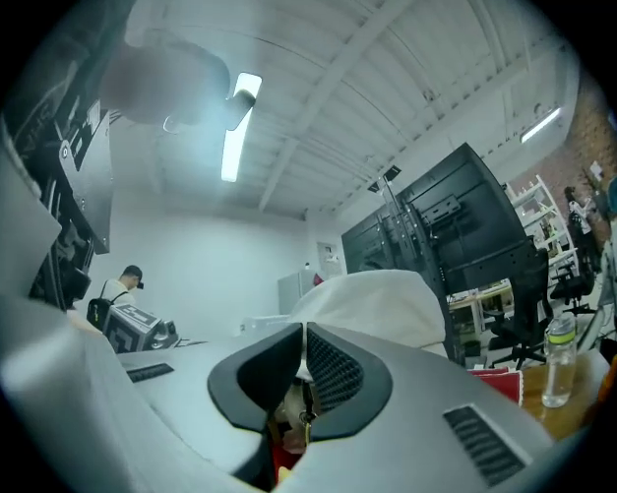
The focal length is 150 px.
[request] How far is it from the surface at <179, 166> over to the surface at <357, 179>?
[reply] 3.11 meters
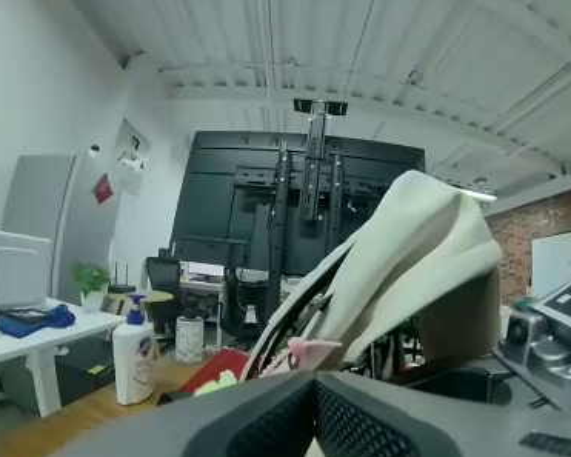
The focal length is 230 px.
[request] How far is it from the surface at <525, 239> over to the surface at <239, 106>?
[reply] 5.65 meters
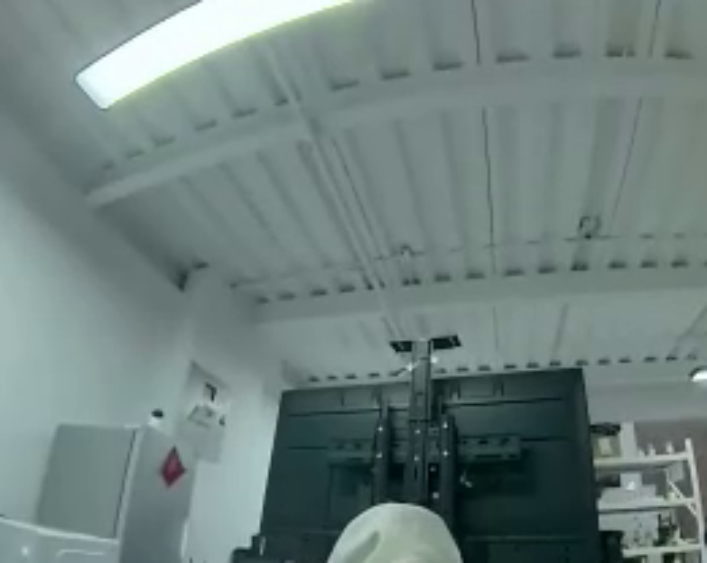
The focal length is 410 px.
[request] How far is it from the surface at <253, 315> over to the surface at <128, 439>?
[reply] 2.05 meters
